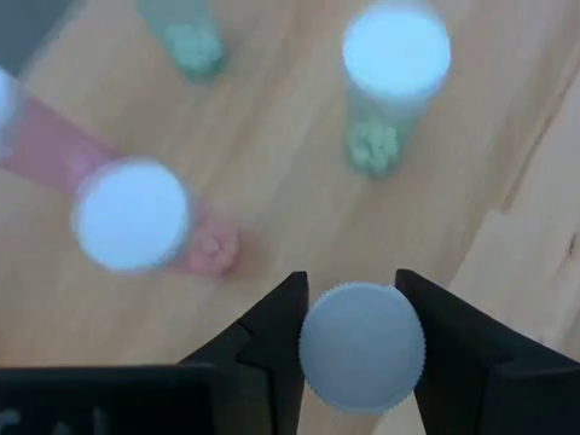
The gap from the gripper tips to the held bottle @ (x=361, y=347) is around 3.1 centimetres.
